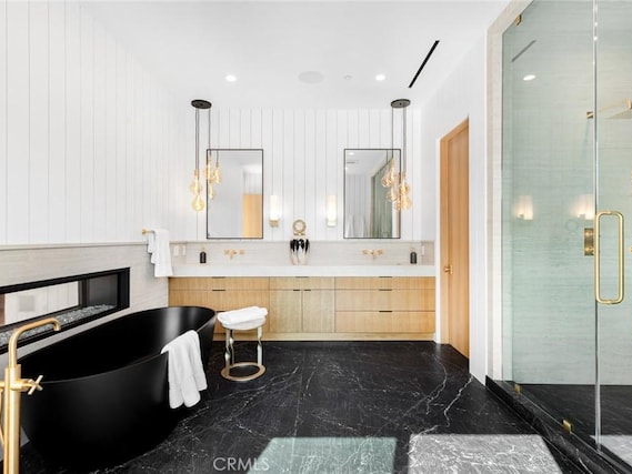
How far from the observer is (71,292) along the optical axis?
7.75 ft

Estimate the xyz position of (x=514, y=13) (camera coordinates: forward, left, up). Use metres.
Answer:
(2.28, -1.44, 1.62)

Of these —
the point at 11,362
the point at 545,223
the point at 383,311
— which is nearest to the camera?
the point at 11,362

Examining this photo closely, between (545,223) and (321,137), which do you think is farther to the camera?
(321,137)

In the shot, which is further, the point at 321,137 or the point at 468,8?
the point at 321,137

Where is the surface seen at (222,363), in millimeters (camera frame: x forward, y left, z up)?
(3174, 930, -1265)

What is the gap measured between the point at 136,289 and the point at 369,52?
3068 millimetres

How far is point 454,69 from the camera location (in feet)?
10.2

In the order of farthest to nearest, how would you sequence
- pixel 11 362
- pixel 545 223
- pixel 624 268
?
pixel 545 223
pixel 624 268
pixel 11 362

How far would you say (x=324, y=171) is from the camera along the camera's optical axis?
4167 mm

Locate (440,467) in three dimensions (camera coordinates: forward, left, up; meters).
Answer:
(1.70, -0.67, -1.25)

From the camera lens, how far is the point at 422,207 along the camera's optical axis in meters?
4.07

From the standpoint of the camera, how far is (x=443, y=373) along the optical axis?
9.42 ft

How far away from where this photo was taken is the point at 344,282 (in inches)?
143

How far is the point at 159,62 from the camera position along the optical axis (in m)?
3.03

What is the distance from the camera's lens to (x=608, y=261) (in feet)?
5.96

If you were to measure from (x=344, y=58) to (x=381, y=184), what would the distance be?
1659 millimetres

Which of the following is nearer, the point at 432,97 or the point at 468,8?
the point at 468,8

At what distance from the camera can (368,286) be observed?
3637 millimetres

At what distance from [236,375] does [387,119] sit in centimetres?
350

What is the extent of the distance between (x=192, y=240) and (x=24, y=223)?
87.3 inches

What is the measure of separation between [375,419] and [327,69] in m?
3.06

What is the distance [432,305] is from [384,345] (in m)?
0.72
